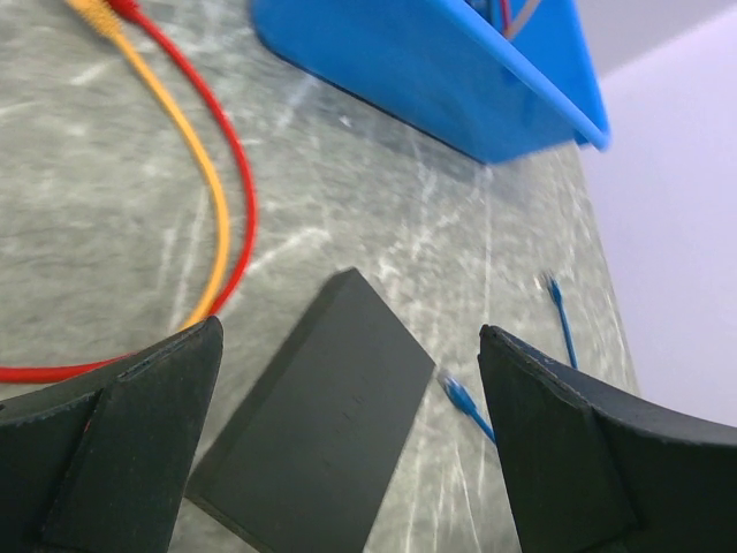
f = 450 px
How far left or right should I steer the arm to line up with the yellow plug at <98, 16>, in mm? left by 133
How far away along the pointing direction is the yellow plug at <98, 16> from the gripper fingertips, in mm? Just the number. 164
